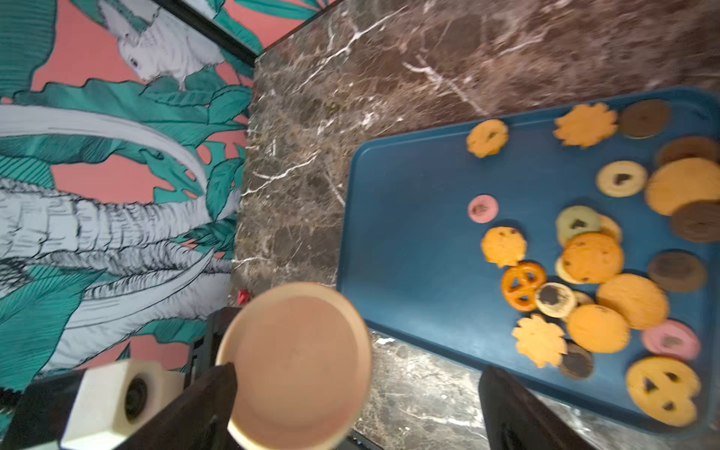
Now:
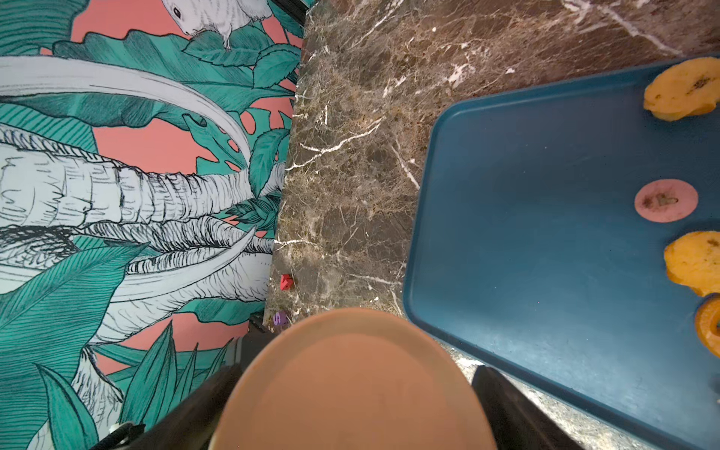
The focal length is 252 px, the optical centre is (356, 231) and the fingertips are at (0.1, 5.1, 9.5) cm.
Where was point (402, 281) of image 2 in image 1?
[337, 282]
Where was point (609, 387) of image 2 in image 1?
[464, 340]
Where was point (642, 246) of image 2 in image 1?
[472, 239]
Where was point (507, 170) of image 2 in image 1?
[400, 192]
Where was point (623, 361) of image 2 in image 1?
[468, 319]
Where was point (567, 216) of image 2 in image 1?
[435, 223]
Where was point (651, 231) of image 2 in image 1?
[476, 229]
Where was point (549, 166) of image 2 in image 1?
[424, 188]
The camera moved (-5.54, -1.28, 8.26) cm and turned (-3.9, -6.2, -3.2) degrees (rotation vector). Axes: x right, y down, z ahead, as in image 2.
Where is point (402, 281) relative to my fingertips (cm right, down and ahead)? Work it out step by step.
Same point in image 1: (337, 282)
Lens distortion: small
Without the rotation = (337, 282) rotated by (3.9, 6.2, 3.2) degrees = (362, 264)
Parallax in x = 362 − 402 = -40 px
Pixels from centre = 362 − 356 = 6 px
Depth = (focal length × move right − pixels from centre × move ahead) / parallax = (252 × (-5.54) − 6 × 8.26) / (-40) = (-1396.08 − 49.56) / (-40) = -1445.64 / (-40) = 36.1 cm
Right of the camera ≈ 6.7 cm
Down from the camera ≈ 6.7 cm
Offset = (right, down, depth) − fingertips = (6.7, 6.7, 36.1) − (0.1, 5.1, 9.5) = (6.6, 1.6, 26.6) cm
Between the fingers? no
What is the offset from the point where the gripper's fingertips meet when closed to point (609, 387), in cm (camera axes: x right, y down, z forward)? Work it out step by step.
Same point in image 1: (464, 340)
Lens distortion: small
Without the rotation = (464, 340) rotated by (3.9, 6.2, 3.2) degrees = (488, 332)
Parallax in x = 488 − 609 = -121 px
Pixels from centre = 488 − 356 = 132 px
Depth = (focal length × move right − pixels from centre × move ahead) / parallax = (252 × (-5.54) − 132 × 8.26) / (-121) = (-1396.08 − 1090.32) / (-121) = -2486.4 / (-121) = 20.5 cm
Right of the camera ≈ 20.7 cm
Down from the camera ≈ 11.8 cm
Offset = (right, down, depth) − fingertips = (20.7, 11.8, 20.5) − (0.1, 5.1, 9.5) = (20.6, 6.7, 11.0) cm
Between the fingers? no
